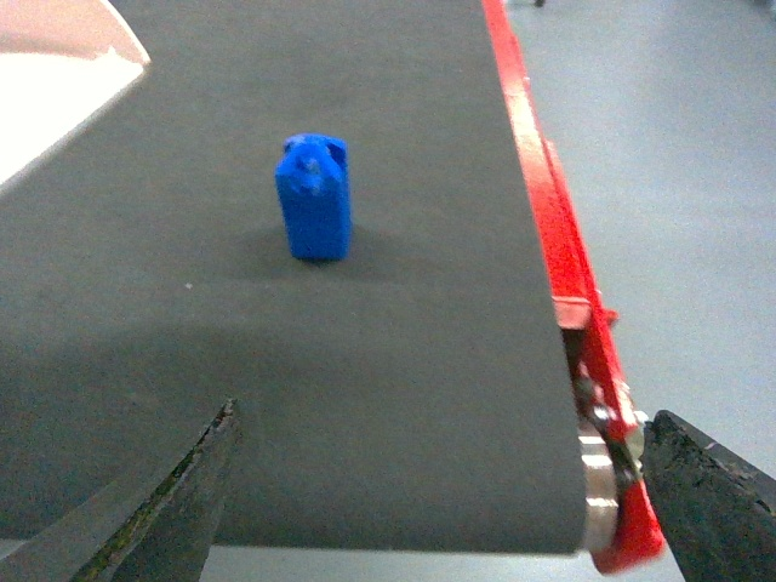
- In which direction and by how much should the end effector translate sideways to align with the dark belt at column 365, row 363? Roughly is fine.
- left by 32 mm
- What's the along-axis gap between the gripper tips and the dark belt at column 365, row 363? Roughly is fine.
- 200 mm
